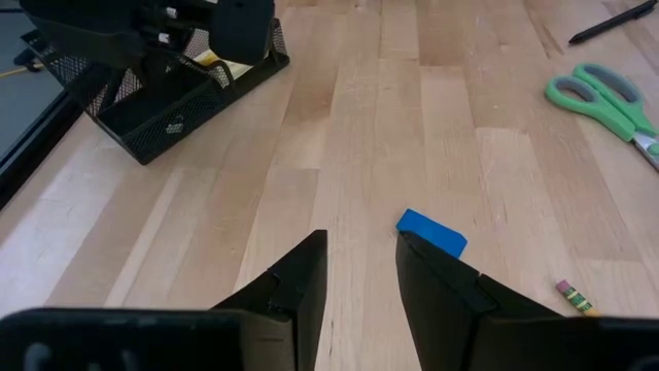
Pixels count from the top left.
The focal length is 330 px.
**Scanning the photo from right to left, which object comes up first: the blue eraser or the scissors?**
the scissors

**In this photo, which edge of the blue eraser faces toward the scissors: right or left?**
right

**If a horizontal line swept down the image from its top edge, which would it touch first, the blue eraser or the scissors?**
the scissors

